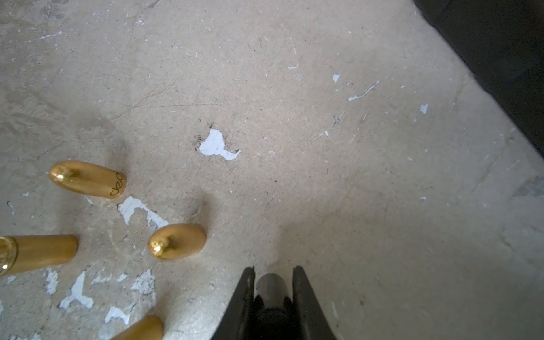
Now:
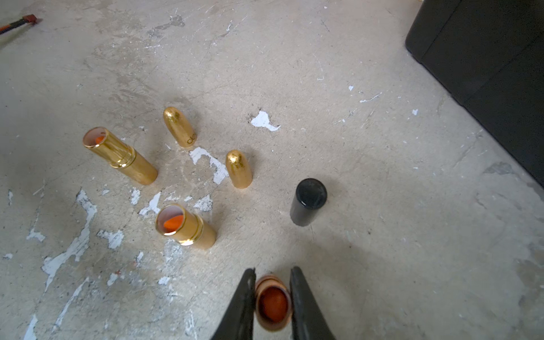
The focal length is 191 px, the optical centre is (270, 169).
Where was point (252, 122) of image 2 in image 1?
[201, 149]
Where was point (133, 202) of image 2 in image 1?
[49, 291]
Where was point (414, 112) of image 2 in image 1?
[423, 109]
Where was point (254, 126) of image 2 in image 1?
[204, 155]
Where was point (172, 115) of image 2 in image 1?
[64, 175]
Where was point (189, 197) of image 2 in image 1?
[124, 275]
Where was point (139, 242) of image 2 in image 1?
out of view
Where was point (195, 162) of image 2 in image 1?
[127, 221]
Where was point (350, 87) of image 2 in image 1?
[335, 77]
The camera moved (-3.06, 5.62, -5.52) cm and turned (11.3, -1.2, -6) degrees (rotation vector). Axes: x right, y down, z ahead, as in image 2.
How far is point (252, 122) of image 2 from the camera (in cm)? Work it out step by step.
In image 1: (201, 149)
Lens distortion: small
Without the rotation = (201, 149) rotated by (-11.3, 1.2, 6) degrees = (206, 180)
Parallax in y = 180 - 122 = 58 px
Pixels from centre = 180 - 169 = 11 px
Depth = (focal length * move down - pixels from centre * move ahead) / parallax = (191 * 5.62 - 11 * (-5.52)) / 58 = (1073.42 - (-60.72)) / 58 = 1134.14 / 58 = 19.6 cm
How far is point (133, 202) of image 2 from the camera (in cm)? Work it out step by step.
In image 1: (49, 291)
Lens distortion: small, but non-square pixels can throw off triangulation
Depth ≈ 16.8 cm
